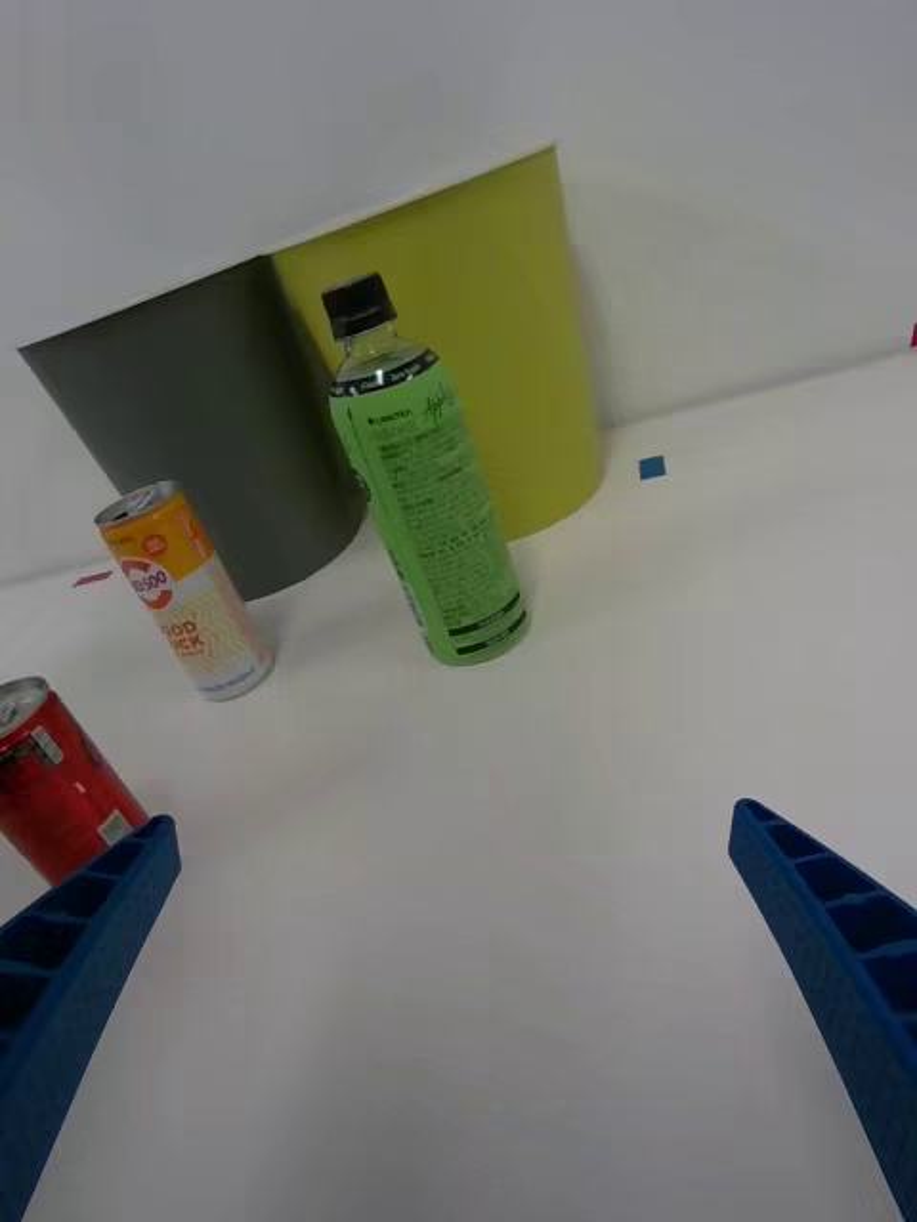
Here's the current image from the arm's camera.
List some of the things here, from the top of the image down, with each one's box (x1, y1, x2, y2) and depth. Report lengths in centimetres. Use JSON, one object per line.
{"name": "yellow bin", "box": [275, 149, 600, 538], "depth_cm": 43.7}
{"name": "dark gray bin", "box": [21, 258, 363, 600], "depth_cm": 50.6}
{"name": "green plastic bottle", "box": [323, 273, 527, 666], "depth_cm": 35.0}
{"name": "orange and white can", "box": [96, 481, 273, 701], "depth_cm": 42.6}
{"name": "red soda can", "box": [0, 678, 147, 886], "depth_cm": 32.9}

